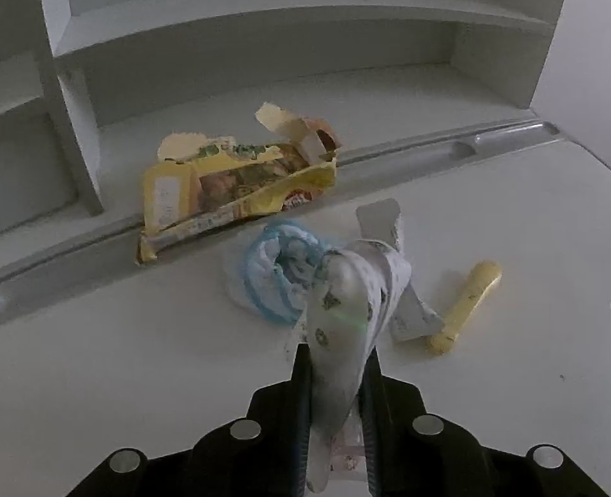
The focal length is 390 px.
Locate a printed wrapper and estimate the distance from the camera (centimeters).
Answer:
[351, 315], 9.4 centimeters

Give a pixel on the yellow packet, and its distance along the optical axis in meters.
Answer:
[227,188], 0.261 meters

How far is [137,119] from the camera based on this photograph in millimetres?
348

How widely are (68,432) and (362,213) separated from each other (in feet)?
0.726

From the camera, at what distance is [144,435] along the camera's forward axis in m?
0.162

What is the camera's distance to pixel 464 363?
0.194 meters

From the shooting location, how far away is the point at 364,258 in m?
0.104

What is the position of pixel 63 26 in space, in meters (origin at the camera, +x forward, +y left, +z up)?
(0.209, 0.177, 0.160)

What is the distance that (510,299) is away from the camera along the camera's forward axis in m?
0.222

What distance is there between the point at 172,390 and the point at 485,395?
0.162 m

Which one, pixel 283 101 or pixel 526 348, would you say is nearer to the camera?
pixel 526 348

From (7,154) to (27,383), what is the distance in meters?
0.148

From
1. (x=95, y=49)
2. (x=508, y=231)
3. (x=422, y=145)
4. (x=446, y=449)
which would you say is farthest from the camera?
(x=422, y=145)

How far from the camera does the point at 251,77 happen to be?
0.392 metres

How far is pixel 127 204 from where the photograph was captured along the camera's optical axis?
26.6cm

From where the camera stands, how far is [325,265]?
10.0 cm

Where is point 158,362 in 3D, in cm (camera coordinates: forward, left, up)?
(18.8, 7.7, -5.8)

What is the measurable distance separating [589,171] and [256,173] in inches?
13.68

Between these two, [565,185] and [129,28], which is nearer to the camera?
[129,28]
